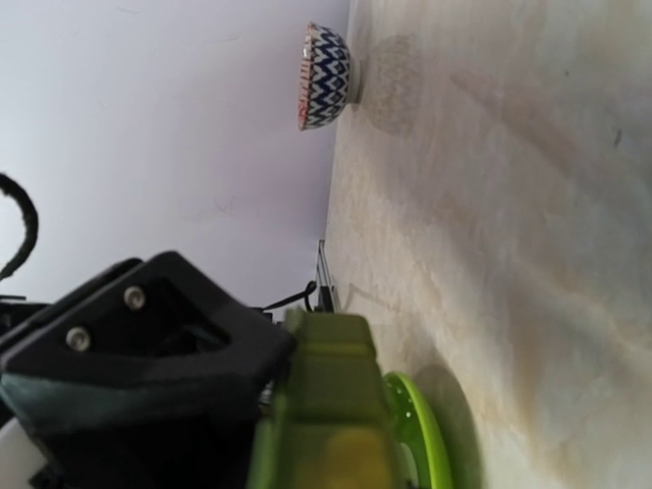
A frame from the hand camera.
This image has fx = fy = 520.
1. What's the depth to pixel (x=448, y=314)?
10.0 inches
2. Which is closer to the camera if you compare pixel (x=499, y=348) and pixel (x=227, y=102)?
pixel (x=499, y=348)
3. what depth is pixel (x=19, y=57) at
25.3 inches
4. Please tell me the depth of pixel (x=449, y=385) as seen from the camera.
9.7 inches
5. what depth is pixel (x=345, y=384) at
3.9 inches
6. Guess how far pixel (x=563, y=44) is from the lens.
6.2 inches
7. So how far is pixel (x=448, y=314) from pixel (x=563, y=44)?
5.6 inches
